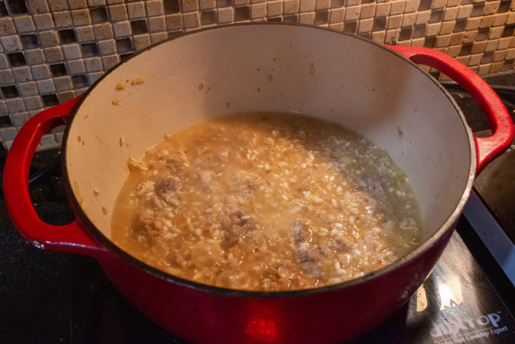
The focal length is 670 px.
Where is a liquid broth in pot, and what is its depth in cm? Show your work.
Pixel: (266, 203)
Opposite edges: (116, 203), (418, 208)
Span in pixels = sqrt((418 - 116)^2 + (208 - 203)^2) = 302 px
Actual span ≈ 22.6 cm
Depth = focal length * actual span / span in pixels = 670 * 22.6 / 302 = 50.1 cm
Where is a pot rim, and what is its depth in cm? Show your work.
Pixel: (268, 294)
Opposite edges: (67, 192), (469, 189)
Span in pixels = sqrt((469 - 67)^2 + (192 - 189)^2) = 402 px
Actual span ≈ 22.0 cm
Depth = focal length * actual span / span in pixels = 670 * 22.0 / 402 = 36.7 cm
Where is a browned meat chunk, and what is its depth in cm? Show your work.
Pixel: (236, 227)
Opposite edges: (224, 242), (249, 216)
Span in pixels = sqrt((249 - 224)^2 + (242 - 216)^2) = 36 px
Actual span ≈ 2.6 cm
Depth = focal length * actual span / span in pixels = 670 * 2.6 / 36 = 48.4 cm
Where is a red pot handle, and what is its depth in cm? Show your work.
Pixel: (22, 196)
Opposite edges: (26, 122), (53, 250)
Span in pixels = sqrt((53 - 26)^2 + (250 - 122)^2) = 131 px
Actual span ≈ 7.8 cm
Depth = focal length * actual span / span in pixels = 670 * 7.8 / 131 = 39.9 cm
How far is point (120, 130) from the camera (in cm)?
52.4
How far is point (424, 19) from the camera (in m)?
0.593
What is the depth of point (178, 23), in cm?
54.3
